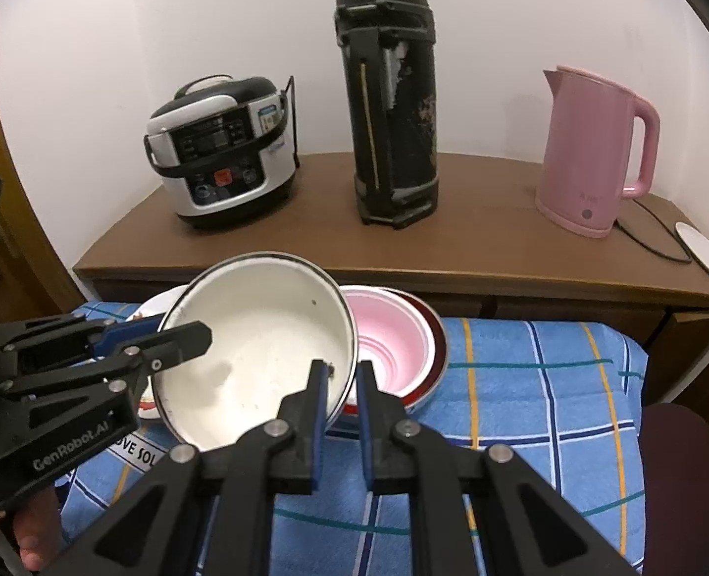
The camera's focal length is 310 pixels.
[request] Relative to the camera, is the pink bowl at <391, 337> nearer than the enamel bowl at <268, 332>?
[reply] no
[request] Relative to the camera, is the surface at <213, 357> nearer than the surface at <85, 180>?
[reply] yes
[request] Relative to the camera, is the surface at <307, 49> nearer than the surface at <476, 347>?
[reply] no
[request] Relative to the camera, is the surface at <239, 444> nearer than the surface at <548, 250>?
[reply] yes
[request] please estimate depth for the surface at <296, 417>
Report lengths in centimetres. A rough figure will do. Leave out the unit.
[reply] 9
[request] Give the 3D distance separating the pink bowl at <391, 337> and the enamel bowl at <268, 332>. Report lengths in centimetres. A rough figure will do. Leave out the unit.
[reply] 14
